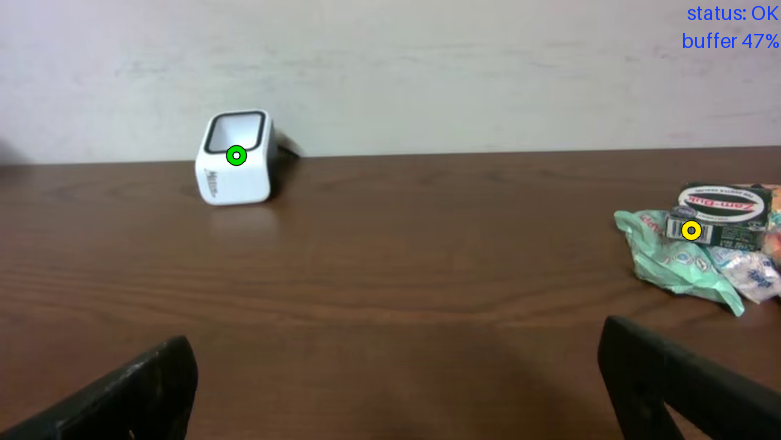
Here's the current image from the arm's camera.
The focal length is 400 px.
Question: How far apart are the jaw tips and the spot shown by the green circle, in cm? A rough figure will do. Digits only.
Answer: 42

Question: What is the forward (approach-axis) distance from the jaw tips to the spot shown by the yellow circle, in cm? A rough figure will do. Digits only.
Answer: 23

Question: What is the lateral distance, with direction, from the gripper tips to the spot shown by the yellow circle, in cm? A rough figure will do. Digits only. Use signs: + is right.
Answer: +26

